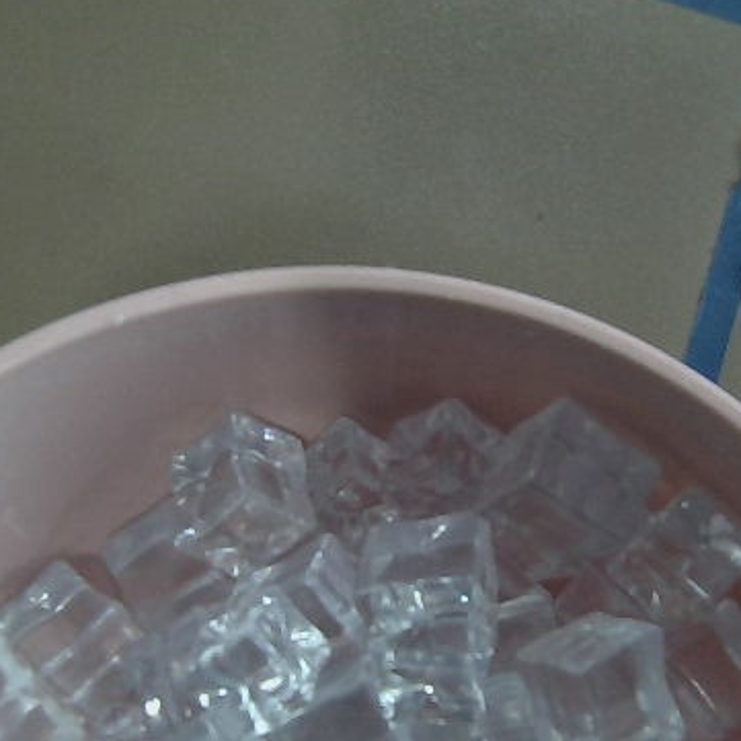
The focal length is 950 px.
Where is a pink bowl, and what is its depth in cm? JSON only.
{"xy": [9, 471], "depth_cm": 16.1}
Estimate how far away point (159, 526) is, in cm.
19.6
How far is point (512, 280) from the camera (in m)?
0.240
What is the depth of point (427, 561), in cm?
18.4
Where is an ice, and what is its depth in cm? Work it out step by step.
Location: (592, 674)
Endpoints: (546, 717), (661, 670)
Size in pixels = √((661 − 546)² + (717 − 670)²) = 124 px
Physical size ≈ 2.4 cm
Distance from the camera = focal length × physical size / size in pixels = 950 × 2.4 / 124 = 18.4 cm
